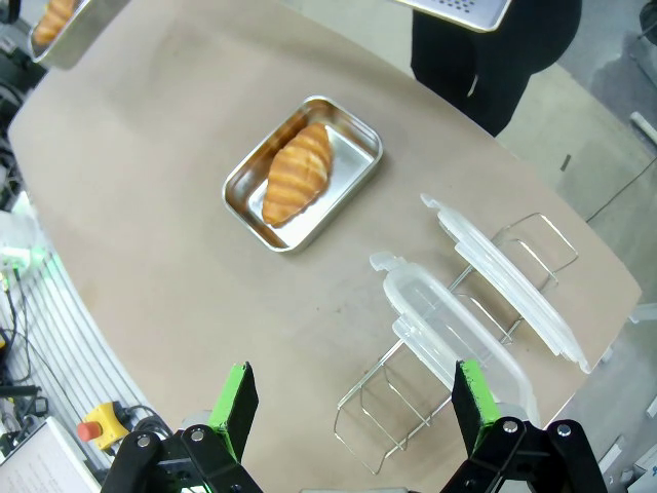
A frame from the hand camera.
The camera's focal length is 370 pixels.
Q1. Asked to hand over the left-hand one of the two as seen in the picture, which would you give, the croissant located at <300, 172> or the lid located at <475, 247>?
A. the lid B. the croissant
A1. B

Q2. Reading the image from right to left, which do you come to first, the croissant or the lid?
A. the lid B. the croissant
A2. A

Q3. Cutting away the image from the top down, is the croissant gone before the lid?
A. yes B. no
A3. A

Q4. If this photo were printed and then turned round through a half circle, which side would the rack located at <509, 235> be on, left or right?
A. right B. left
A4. B

